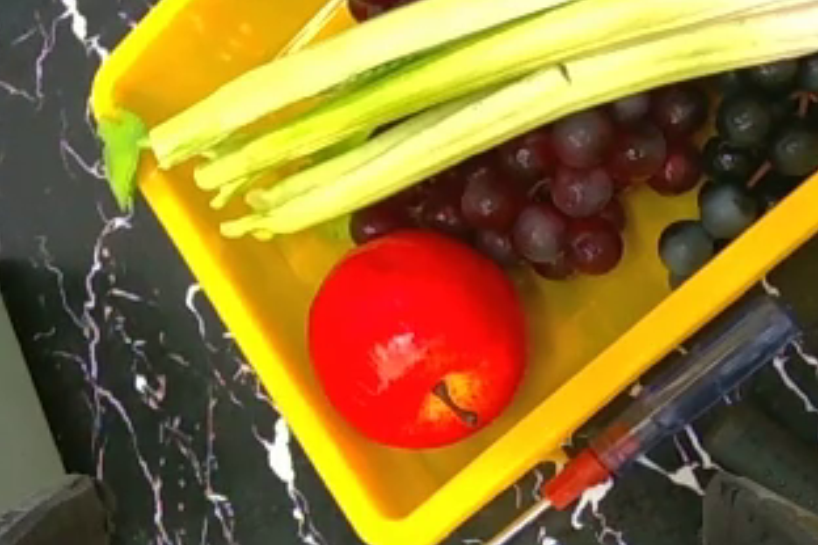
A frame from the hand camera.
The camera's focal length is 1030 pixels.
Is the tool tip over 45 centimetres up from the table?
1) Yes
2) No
2
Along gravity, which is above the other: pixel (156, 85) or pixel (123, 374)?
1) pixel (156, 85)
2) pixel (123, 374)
1
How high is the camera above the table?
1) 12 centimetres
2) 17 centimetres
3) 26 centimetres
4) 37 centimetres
4
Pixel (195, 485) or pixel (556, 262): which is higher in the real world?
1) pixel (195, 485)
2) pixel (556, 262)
2
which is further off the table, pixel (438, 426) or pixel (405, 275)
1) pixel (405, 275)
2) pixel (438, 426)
1
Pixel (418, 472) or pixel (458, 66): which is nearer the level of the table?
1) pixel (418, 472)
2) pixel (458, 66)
1
